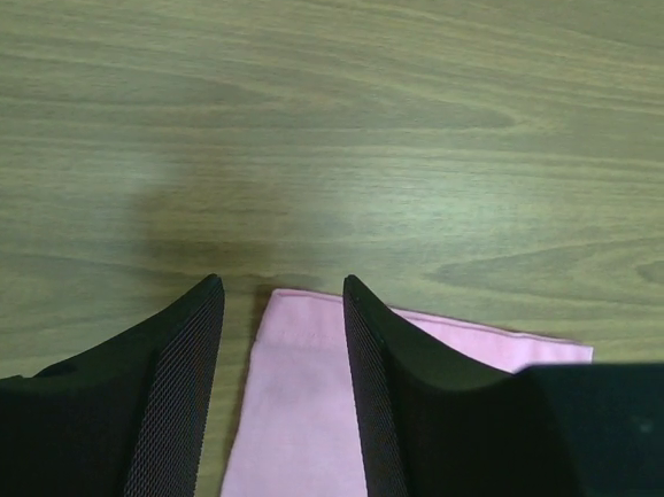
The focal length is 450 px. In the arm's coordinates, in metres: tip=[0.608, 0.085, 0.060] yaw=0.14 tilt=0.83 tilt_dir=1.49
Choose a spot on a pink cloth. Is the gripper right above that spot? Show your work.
Pink cloth: pixel (298, 442)
Going straight down, the gripper lands at: (264, 259)
Offset right in the image ≈ 0.014 m
Offset up in the image ≈ -0.084 m
Image right, in the arm's axes = (cos(yaw), sin(yaw)) = (cos(0.14), sin(0.14)) = (0.990, 0.140)
Image up, in the arm's axes = (-sin(yaw), cos(yaw)) = (-0.140, 0.990)
Move = offset right × image right + offset up × image up = 0.014 × (0.990, 0.140) + (-0.084) × (-0.140, 0.990) = (0.026, -0.081) m
Target = tip + move = (0.608, 0.085) + (0.026, -0.081) = (0.634, 0.004) m
Distance to move = √(0.026² + (-0.081)²) = 0.085 m
Lined up (within 0.02 m)? 0.085 ≥ 0.02, so no
